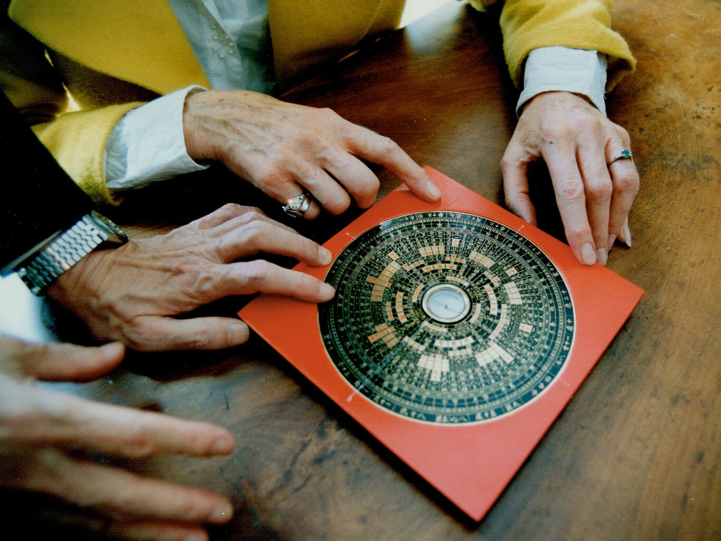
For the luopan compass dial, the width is 6.2 in.
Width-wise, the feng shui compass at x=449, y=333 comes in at 8.7 in.
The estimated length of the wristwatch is 2.7 in.
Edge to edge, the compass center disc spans 1.2 in.
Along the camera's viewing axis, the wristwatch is 13.0 in out.
